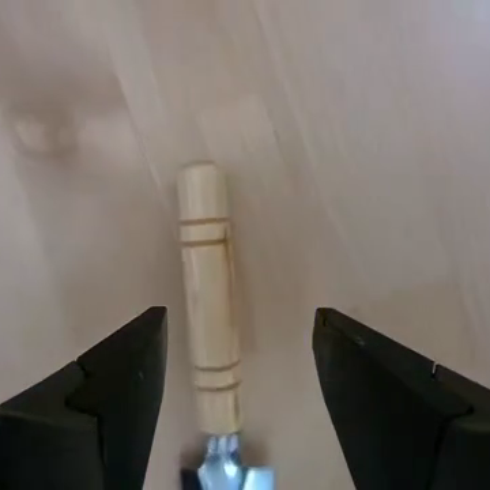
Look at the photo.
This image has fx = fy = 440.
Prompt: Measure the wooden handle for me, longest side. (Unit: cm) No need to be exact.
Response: 10

